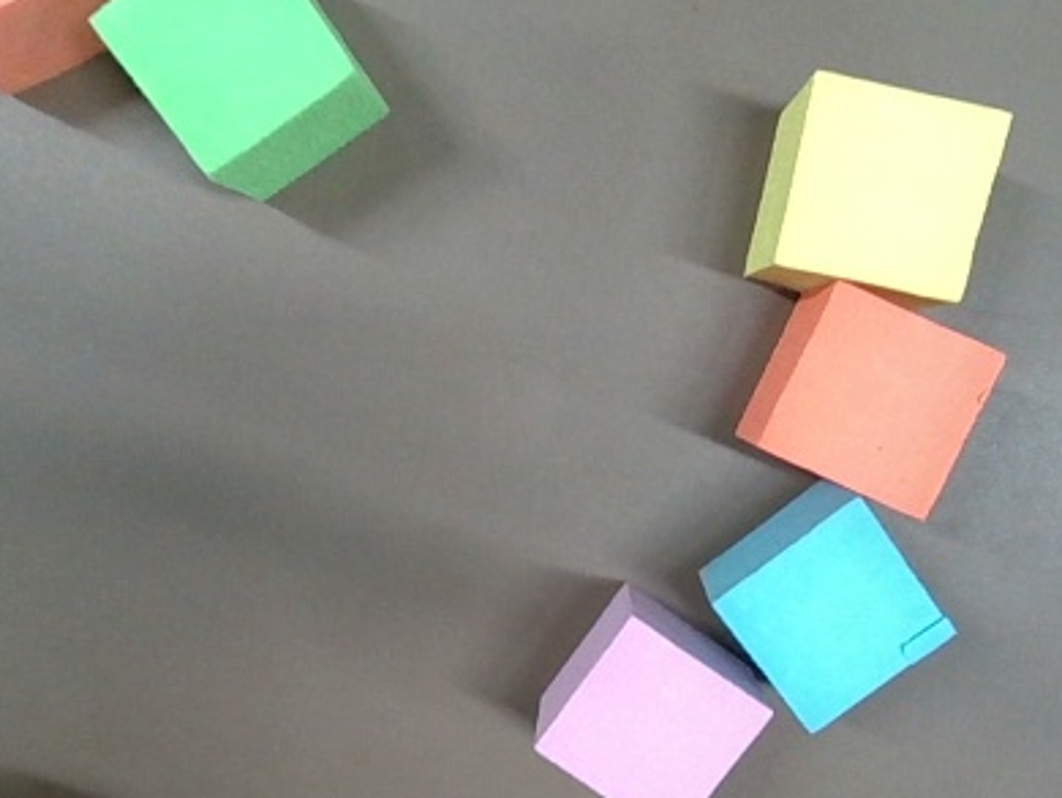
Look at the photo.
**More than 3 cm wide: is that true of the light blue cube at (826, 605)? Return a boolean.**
true

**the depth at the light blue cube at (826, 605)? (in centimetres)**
about 36 cm

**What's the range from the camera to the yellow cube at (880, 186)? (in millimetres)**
about 330 mm

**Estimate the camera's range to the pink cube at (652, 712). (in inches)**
about 14 in

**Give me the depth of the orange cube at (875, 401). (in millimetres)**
about 343 mm

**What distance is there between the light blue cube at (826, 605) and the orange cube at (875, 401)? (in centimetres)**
about 7 cm

